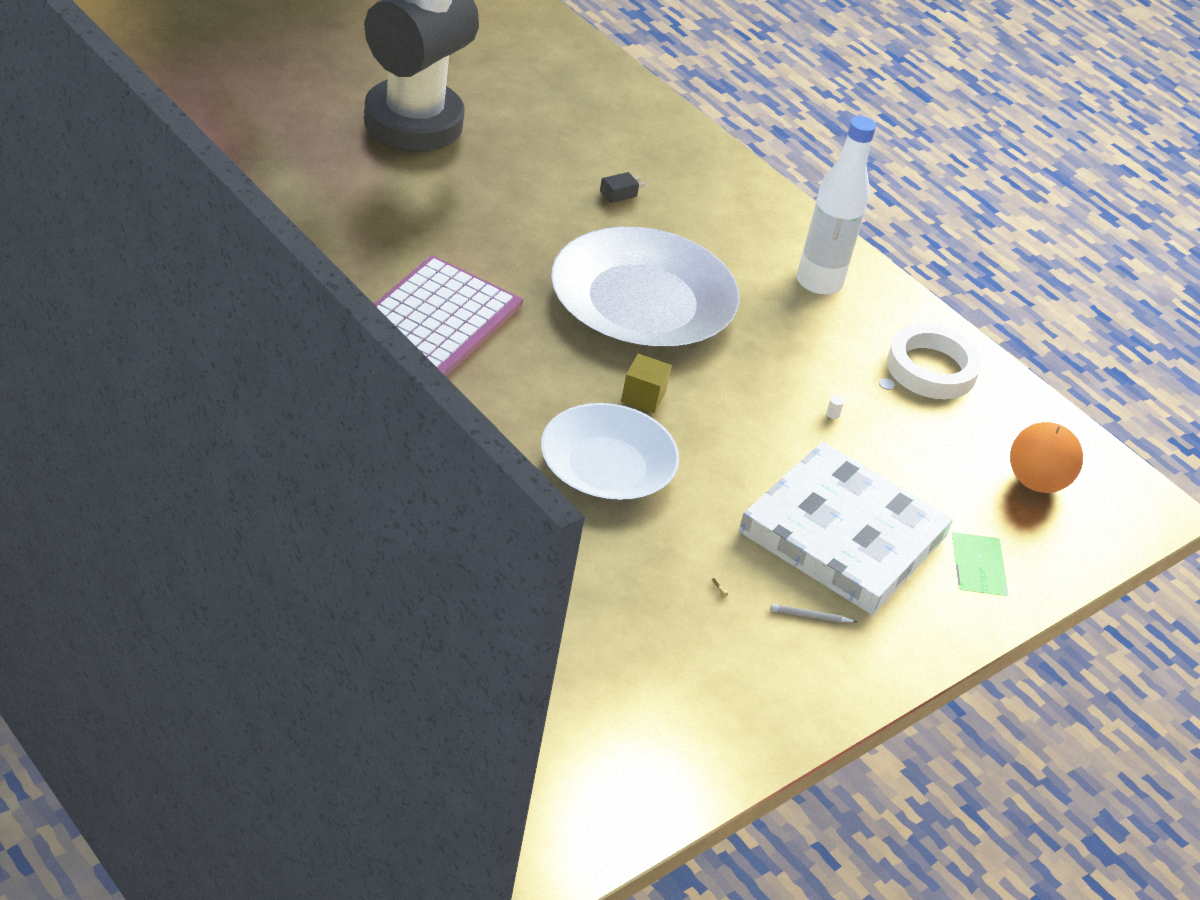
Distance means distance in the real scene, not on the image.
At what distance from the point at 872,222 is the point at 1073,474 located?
5.446ft

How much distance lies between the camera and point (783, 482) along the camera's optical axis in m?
2.041

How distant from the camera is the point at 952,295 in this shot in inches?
139.72

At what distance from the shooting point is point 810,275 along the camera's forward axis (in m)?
2.332

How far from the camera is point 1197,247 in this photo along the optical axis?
3.782 m

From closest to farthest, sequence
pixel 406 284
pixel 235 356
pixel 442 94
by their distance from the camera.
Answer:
pixel 235 356 → pixel 406 284 → pixel 442 94

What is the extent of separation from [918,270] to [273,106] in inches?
59.97

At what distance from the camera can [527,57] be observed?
2.646 m

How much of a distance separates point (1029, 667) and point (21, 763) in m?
1.467

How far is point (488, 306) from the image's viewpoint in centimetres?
220.7

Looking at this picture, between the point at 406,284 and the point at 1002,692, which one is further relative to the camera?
the point at 1002,692

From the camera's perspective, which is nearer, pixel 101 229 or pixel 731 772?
pixel 101 229

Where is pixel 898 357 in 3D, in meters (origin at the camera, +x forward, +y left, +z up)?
(2.234, -0.351, 0.109)

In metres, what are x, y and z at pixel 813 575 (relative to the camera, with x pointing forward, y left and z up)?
(1.979, -0.222, -0.131)

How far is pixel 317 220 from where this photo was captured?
7.574 feet

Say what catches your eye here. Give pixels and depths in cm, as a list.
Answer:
- charger (620, 187): 241.1 cm
- box (846, 526): 200.5 cm

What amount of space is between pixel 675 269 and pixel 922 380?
336 millimetres

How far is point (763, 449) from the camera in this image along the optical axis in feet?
6.952
